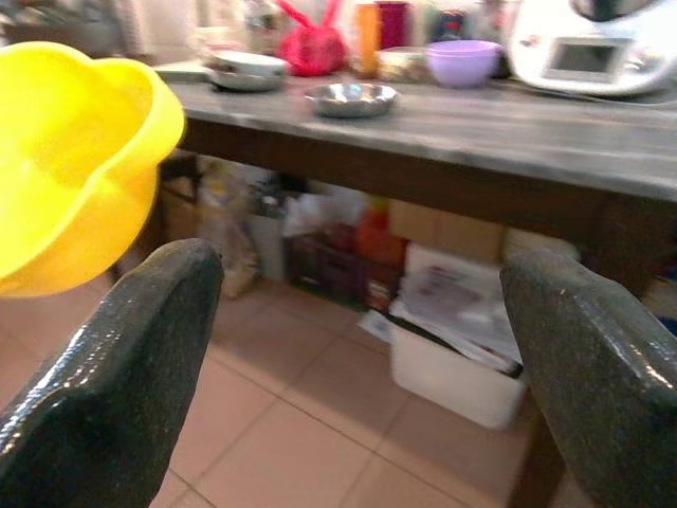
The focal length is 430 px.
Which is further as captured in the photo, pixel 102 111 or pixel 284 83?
pixel 284 83

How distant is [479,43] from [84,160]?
3.010 feet

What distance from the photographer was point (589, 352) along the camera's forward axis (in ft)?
0.221

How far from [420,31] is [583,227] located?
85.1cm

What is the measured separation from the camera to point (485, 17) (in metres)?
1.035

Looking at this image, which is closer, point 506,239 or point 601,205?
point 601,205

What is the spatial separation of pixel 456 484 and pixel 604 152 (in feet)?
2.388

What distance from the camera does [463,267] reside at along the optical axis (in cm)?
109.0

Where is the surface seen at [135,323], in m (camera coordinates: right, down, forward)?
(-0.030, 0.011, 0.064)

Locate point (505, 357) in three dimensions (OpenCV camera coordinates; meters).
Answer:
(0.338, 0.220, 0.874)

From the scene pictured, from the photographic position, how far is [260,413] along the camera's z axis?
1067mm

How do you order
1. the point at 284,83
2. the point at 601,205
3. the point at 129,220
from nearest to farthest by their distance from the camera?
the point at 129,220 < the point at 601,205 < the point at 284,83

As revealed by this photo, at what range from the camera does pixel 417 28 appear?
44.96 inches

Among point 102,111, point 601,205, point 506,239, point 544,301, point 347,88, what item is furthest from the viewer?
point 506,239

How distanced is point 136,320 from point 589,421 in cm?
7.2

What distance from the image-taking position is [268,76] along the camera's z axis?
2.856 feet

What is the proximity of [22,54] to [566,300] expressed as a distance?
227 mm

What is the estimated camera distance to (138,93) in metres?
0.188

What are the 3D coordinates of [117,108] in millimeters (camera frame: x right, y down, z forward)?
(-100, -63, 195)

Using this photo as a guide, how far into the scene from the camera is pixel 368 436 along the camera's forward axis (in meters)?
1.007

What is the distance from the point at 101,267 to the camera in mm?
171

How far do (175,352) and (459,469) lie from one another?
1.017m
